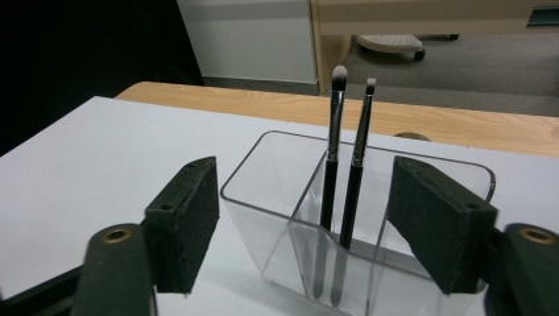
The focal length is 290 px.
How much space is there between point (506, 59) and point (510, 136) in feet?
5.268

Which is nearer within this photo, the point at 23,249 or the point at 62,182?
the point at 23,249

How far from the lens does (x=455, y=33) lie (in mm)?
1144

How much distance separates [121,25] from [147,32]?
4.35 inches

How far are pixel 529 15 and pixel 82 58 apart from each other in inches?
68.42

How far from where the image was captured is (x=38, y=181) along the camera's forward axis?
36.9 cm

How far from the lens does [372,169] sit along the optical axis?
0.174m

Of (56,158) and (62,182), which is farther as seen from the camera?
(56,158)

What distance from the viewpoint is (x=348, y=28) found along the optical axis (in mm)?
1302

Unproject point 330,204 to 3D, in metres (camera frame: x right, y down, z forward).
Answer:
(0.030, 0.028, 0.169)

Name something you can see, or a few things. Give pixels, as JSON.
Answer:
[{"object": "clear divided holder", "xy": [264, 217]}]

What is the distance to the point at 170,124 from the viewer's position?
417 millimetres

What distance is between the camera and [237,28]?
58.54 inches

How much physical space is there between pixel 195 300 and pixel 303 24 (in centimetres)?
135.8

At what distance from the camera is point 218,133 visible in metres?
0.379

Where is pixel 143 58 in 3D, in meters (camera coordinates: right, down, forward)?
(-0.692, -0.507, 1.454)

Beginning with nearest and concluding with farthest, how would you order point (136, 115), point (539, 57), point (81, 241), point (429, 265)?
point (429, 265), point (81, 241), point (136, 115), point (539, 57)

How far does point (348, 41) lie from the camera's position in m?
1.820
